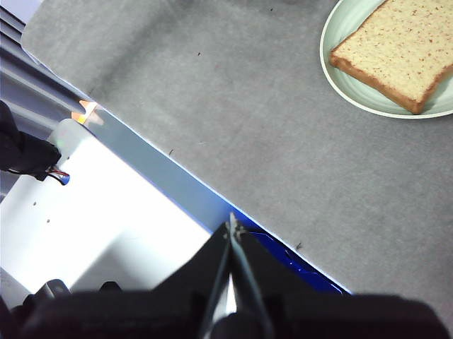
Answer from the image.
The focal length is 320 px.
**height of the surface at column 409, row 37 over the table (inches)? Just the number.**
0.8

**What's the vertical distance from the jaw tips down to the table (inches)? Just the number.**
8.9

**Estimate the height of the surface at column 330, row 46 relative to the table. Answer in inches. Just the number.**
0.7

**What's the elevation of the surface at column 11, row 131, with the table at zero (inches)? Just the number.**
3.9

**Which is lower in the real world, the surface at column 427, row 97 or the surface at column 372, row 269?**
surface at column 372, row 269

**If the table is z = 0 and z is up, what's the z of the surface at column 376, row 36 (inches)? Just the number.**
0.9

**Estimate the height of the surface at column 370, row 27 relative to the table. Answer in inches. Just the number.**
0.9

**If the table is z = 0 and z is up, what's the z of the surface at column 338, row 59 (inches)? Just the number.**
1.1

